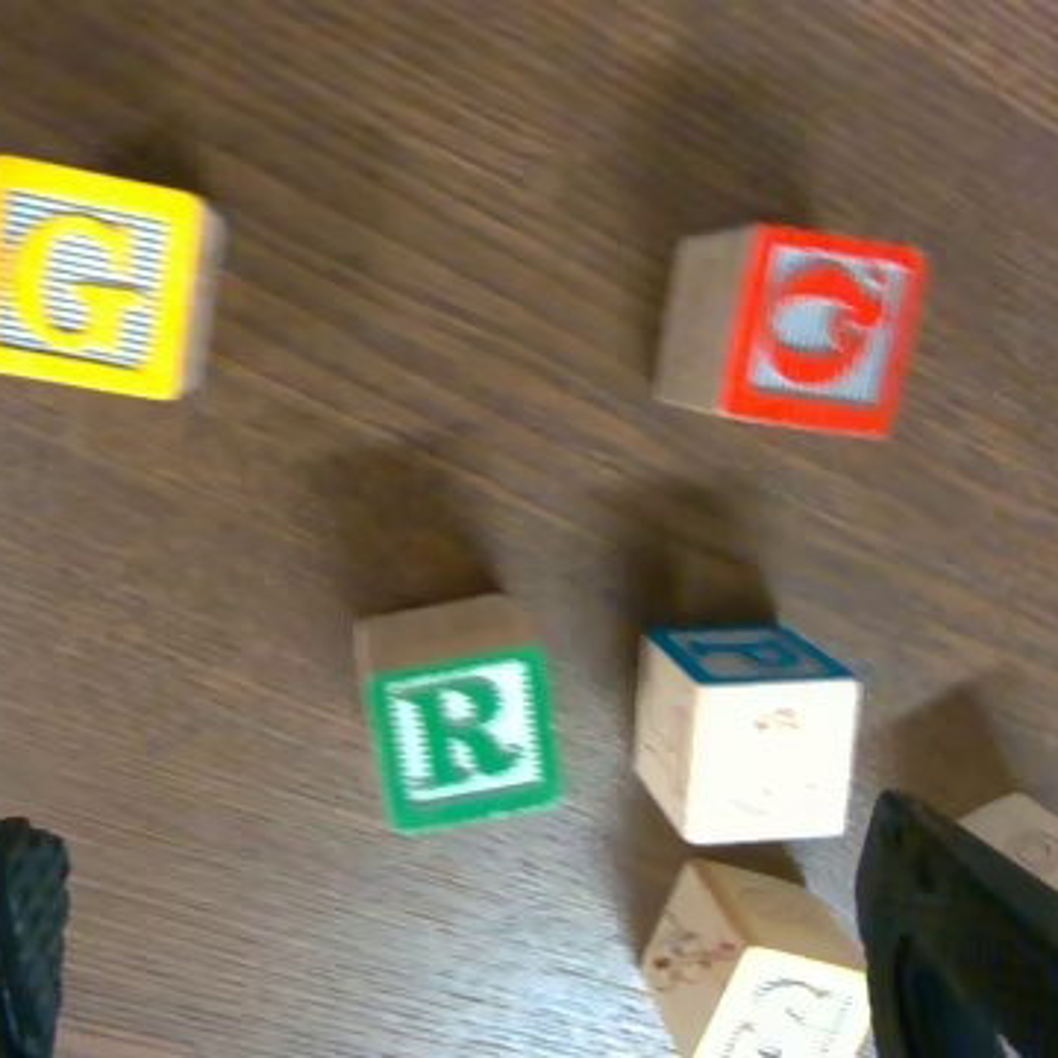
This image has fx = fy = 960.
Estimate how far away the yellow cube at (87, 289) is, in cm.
13.8
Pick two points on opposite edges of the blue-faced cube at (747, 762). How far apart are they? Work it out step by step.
Actual size ≈ 4.0 cm
Edges: (747, 627), (747, 839)
Apparent size = 839 − 627 = 212 px
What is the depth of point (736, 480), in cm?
18.8
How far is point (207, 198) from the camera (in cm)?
16.6
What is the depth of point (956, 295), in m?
0.186
